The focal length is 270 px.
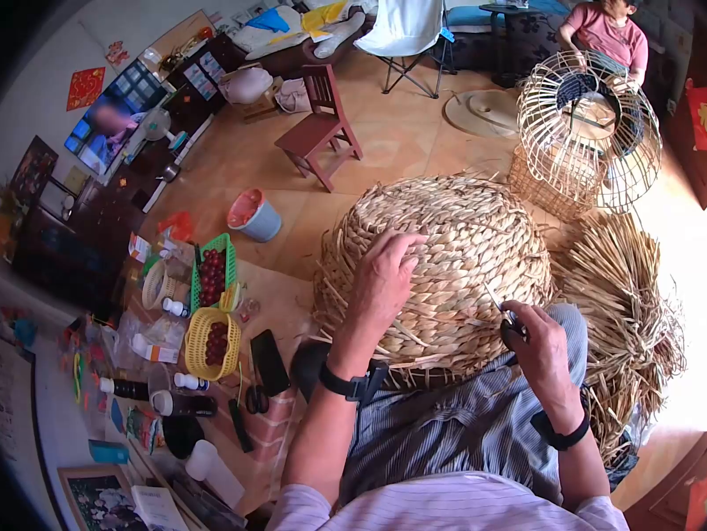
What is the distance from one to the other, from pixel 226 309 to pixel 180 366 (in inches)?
15.91

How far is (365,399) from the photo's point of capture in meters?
0.368

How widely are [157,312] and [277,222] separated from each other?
0.738 metres

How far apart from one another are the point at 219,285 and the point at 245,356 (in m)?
0.245

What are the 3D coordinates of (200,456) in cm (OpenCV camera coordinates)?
(-43.3, 51.4, 51.4)

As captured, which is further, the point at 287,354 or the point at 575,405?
the point at 287,354

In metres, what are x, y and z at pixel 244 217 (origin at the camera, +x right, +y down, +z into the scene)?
(-0.549, -0.241, 1.269)

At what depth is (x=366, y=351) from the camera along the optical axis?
33.7cm

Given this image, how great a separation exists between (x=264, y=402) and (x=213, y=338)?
10.12 inches

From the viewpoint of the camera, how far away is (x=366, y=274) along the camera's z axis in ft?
1.125

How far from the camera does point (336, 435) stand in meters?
0.305

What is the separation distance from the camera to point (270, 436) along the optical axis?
1.833 feet

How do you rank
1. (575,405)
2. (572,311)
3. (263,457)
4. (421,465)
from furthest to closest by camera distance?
(263,457) > (572,311) > (421,465) > (575,405)

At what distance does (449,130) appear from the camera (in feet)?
4.188

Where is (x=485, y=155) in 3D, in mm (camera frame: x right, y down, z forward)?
(619, -529, 1103)

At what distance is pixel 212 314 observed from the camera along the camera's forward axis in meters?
0.730

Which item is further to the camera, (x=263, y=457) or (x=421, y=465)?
(x=263, y=457)

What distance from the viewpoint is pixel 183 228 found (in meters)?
1.780

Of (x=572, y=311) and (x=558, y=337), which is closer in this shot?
(x=558, y=337)

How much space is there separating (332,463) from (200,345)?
1.921 feet

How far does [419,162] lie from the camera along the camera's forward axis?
4.193 feet

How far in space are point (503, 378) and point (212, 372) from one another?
0.733 m

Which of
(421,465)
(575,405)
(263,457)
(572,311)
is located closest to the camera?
(575,405)
